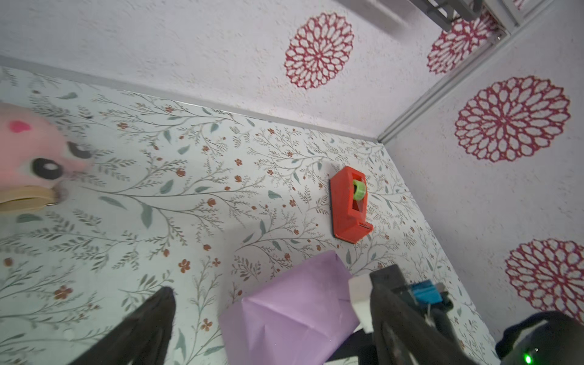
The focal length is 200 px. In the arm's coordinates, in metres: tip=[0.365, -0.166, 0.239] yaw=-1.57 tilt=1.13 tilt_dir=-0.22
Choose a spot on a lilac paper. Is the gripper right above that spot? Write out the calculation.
Lilac paper: pixel (289, 325)
Going straight down, the gripper lands at: (196, 323)
Gap right in the image ~ 0.067 m
Gap up in the image ~ -0.005 m
Image right, in the arm's axes = (cos(yaw), sin(yaw)) = (cos(-1.57), sin(-1.57)) = (0.001, -1.000)
Image up, in the arm's axes = (-sin(yaw), cos(yaw)) = (1.000, 0.001)
Move = gap right * image right + gap up * image up = 0.067 * (0.001, -1.000) + (-0.005) * (1.000, 0.001) = (-0.005, -0.067) m
Goal = tip + move = (0.365, -0.166) + (-0.005, -0.067) = (0.360, -0.233) m
Length of the move = sqrt((-0.005)**2 + (-0.067)**2) = 0.067 m
Lined up (within 0.02 m)? 0.067 >= 0.02, so no
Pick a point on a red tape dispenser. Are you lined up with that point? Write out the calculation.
Red tape dispenser: pixel (351, 228)
Going straight down, the gripper lands at: (196, 323)
Gap right in the image ~ 0.267 m
Gap up in the image ~ 0.152 m
Image right, in the arm's axes = (cos(yaw), sin(yaw)) = (cos(-1.57), sin(-1.57)) = (0.001, -1.000)
Image up, in the arm's axes = (-sin(yaw), cos(yaw)) = (1.000, 0.001)
Move = gap right * image right + gap up * image up = 0.267 * (0.001, -1.000) + 0.152 * (1.000, 0.001) = (0.152, -0.267) m
Goal = tip + move = (0.365, -0.166) + (0.152, -0.267) = (0.517, -0.433) m
Length of the move = sqrt(0.152**2 + (-0.267)**2) = 0.307 m
Lined up (within 0.02 m)? 0.307 >= 0.02, so no
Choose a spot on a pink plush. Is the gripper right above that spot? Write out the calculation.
Pink plush: pixel (39, 156)
Going straight down, the gripper lands at: (196, 323)
Gap right in the image ~ -0.209 m
Gap up in the image ~ 0.143 m
Image right, in the arm's axes = (cos(yaw), sin(yaw)) = (cos(-1.57), sin(-1.57)) = (0.001, -1.000)
Image up, in the arm's axes = (-sin(yaw), cos(yaw)) = (1.000, 0.001)
Move = gap right * image right + gap up * image up = -0.209 * (0.001, -1.000) + 0.143 * (1.000, 0.001) = (0.143, 0.209) m
Goal = tip + move = (0.365, -0.166) + (0.143, 0.209) = (0.508, 0.043) m
Length of the move = sqrt(0.143**2 + 0.209**2) = 0.253 m
Lined up (within 0.02 m)? 0.253 >= 0.02, so no
